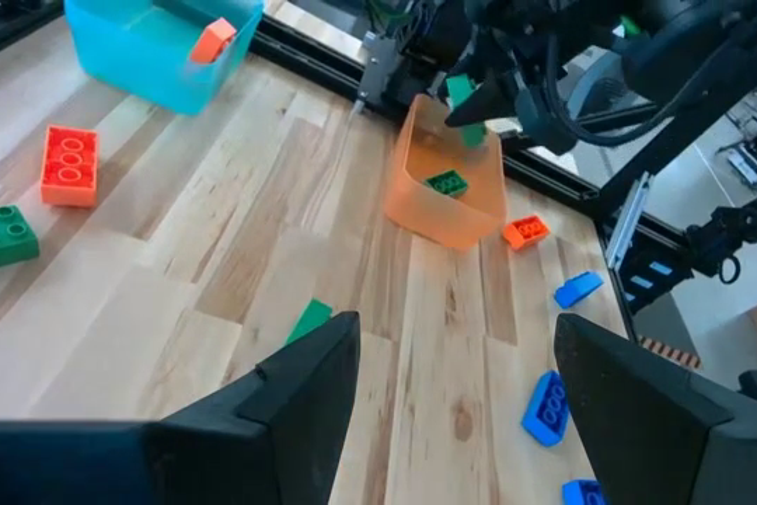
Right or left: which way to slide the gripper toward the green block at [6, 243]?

left

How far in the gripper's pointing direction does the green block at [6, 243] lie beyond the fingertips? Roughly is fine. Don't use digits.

eighteen centimetres

